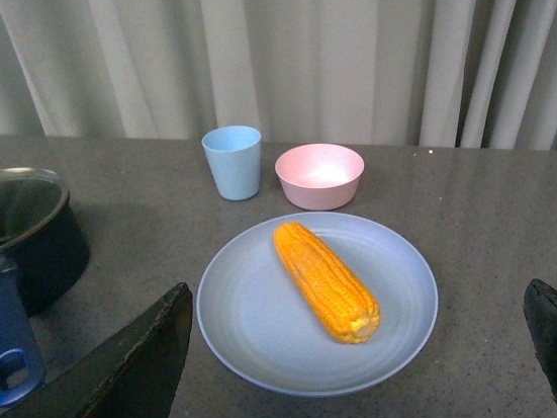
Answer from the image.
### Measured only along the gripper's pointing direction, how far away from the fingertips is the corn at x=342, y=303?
Looking down the gripper's axis, the fingertips are behind the corn at x=342, y=303 by 7in.

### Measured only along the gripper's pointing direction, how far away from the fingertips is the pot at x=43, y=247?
Looking down the gripper's axis, the fingertips are behind the pot at x=43, y=247 by 9in.

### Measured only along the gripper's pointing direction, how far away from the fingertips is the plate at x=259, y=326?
Looking down the gripper's axis, the fingertips are behind the plate at x=259, y=326 by 7in.

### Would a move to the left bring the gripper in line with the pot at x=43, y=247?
Yes.

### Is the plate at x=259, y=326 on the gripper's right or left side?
Horizontally, the plate at x=259, y=326 is offset from the gripper to the left.

